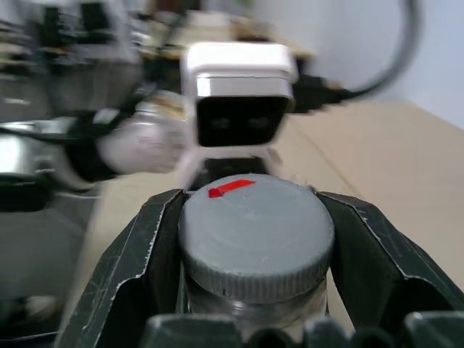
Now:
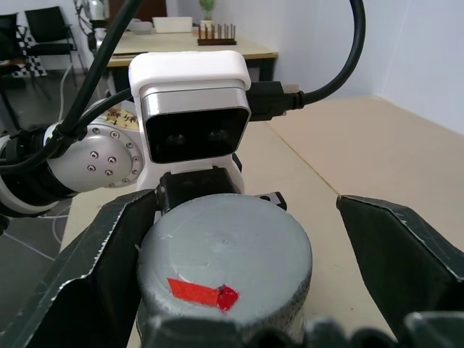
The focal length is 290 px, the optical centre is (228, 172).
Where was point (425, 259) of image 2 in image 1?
on the gripper
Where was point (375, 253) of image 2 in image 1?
on the gripper
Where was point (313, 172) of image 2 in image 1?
[339, 173]
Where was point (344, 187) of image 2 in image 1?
[369, 191]
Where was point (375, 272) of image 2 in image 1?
on the gripper
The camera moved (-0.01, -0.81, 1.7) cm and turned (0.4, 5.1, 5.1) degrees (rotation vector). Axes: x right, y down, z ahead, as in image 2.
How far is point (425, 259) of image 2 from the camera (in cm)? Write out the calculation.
Same point in image 1: it moves with the camera, so can't triangulate
Estimated depth ≈ 6.2 cm
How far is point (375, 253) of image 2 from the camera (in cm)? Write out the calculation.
Same point in image 1: it moves with the camera, so can't triangulate
Estimated depth ≈ 7.9 cm
